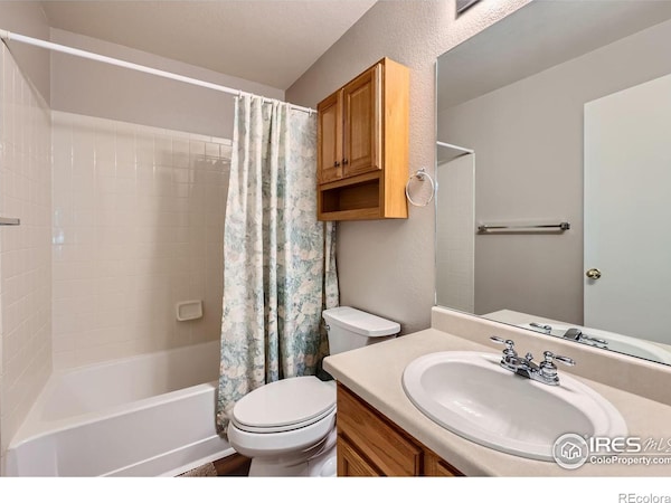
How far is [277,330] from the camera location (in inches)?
68.7

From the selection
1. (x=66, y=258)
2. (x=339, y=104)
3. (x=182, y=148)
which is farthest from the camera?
(x=182, y=148)

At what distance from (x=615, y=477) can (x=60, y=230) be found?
2.62 metres

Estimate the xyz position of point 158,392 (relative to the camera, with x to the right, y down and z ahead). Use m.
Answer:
(-1.26, 1.01, 2.06)

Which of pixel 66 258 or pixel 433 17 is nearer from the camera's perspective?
pixel 433 17

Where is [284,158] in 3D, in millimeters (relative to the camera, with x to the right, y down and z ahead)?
(-293, -535, 1665)

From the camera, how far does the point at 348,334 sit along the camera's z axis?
4.83 feet

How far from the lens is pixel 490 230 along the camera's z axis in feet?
3.66

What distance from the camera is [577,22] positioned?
89 centimetres

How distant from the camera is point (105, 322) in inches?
76.6

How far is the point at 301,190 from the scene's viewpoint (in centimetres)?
173

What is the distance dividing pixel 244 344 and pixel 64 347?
1.24m

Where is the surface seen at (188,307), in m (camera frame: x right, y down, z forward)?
(-1.13, 0.43, 2.21)

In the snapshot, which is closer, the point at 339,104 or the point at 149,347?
the point at 339,104

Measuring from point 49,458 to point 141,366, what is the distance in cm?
83

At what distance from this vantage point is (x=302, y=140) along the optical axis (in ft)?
5.69

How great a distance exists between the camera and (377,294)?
1597 millimetres

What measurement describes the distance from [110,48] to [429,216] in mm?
2307

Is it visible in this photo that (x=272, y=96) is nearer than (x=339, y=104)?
No

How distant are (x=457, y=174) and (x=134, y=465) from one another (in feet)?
6.60

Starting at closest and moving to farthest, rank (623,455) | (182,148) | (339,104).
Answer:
(623,455) → (339,104) → (182,148)

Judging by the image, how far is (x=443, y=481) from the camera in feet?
1.82

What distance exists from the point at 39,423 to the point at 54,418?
1.22ft
